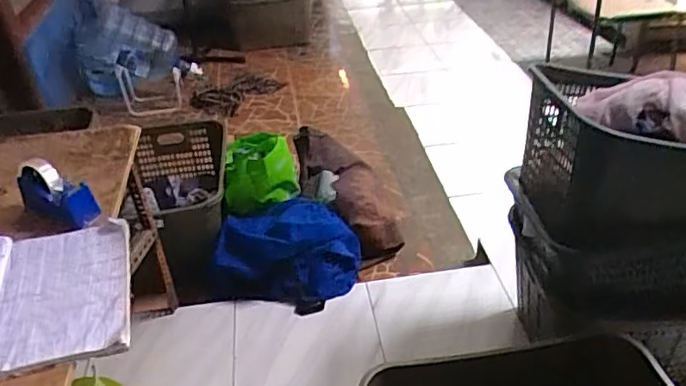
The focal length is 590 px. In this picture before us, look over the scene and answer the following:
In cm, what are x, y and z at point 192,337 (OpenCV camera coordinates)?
(-41.6, 40.0, 163.7)

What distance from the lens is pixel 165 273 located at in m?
1.830

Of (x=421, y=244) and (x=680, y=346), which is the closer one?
(x=680, y=346)

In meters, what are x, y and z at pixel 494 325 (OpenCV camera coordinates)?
(0.440, 0.385, 1.719)

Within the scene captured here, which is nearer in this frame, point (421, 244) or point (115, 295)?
point (115, 295)

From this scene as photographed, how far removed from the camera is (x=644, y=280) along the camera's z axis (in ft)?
3.986

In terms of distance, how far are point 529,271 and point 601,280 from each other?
17.8 centimetres

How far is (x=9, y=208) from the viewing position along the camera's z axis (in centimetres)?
121.9

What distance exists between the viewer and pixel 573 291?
128.7 cm

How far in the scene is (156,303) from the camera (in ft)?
6.167

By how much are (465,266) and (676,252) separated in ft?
2.377

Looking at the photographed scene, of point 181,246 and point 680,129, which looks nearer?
point 680,129

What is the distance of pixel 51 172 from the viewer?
116.4 cm

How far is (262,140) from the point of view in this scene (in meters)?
1.974

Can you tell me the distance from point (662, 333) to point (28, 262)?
1256mm

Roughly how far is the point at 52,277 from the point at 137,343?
673 mm

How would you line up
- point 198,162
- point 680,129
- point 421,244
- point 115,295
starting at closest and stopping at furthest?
point 115,295 → point 680,129 → point 421,244 → point 198,162

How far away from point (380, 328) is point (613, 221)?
797mm

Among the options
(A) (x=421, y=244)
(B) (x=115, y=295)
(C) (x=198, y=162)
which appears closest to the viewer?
(B) (x=115, y=295)

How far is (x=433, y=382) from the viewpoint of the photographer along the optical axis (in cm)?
115.0

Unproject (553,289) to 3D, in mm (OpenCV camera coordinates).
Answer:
(470, 216, 1318)

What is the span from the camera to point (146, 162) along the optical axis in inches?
91.40

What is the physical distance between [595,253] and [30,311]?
1.070m
